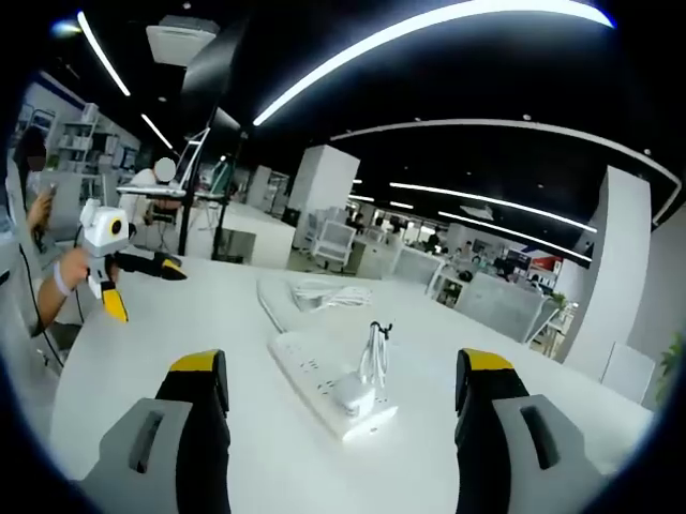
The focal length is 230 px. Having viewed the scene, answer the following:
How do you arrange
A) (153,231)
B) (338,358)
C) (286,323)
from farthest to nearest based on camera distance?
(153,231)
(286,323)
(338,358)

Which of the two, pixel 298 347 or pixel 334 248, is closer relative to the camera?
pixel 298 347

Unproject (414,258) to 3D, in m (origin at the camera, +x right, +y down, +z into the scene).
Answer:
(0.634, 0.021, 1.920)

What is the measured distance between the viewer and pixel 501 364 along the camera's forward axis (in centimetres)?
7.6

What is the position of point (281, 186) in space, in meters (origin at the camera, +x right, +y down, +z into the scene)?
(-1.544, -1.778, 5.489)

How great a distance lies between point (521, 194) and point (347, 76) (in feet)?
11.46

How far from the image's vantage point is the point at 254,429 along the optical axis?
17.7 centimetres

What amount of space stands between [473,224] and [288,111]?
171.06 inches

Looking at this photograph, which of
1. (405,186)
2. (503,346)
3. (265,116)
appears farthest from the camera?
(405,186)

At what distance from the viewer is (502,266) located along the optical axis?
123.43 inches

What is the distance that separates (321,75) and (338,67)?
0.25m

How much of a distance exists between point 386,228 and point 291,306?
14.703 feet

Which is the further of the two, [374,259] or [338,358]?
[374,259]

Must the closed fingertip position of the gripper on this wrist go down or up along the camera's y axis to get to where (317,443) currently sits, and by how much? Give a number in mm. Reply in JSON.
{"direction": "down", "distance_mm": 151}

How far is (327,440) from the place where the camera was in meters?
0.19

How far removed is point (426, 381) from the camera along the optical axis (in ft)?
1.16

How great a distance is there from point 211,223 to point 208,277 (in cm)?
150.8

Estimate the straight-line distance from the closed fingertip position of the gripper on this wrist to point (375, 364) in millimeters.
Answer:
99

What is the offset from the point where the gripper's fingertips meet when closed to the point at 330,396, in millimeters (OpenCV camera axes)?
(-25, 115, 110)

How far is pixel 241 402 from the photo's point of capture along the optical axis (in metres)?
0.21

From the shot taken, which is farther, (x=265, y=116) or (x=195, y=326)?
(x=265, y=116)

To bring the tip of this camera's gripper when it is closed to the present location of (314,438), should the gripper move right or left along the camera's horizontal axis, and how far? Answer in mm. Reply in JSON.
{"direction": "left", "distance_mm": 42}

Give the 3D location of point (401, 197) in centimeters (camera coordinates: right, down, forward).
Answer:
(133.4, -131.5, 484.9)

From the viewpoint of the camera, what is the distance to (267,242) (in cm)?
209.7

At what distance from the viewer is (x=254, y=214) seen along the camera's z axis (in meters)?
2.35

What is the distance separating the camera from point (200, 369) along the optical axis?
0.252 ft

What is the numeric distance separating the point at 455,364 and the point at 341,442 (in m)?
0.36
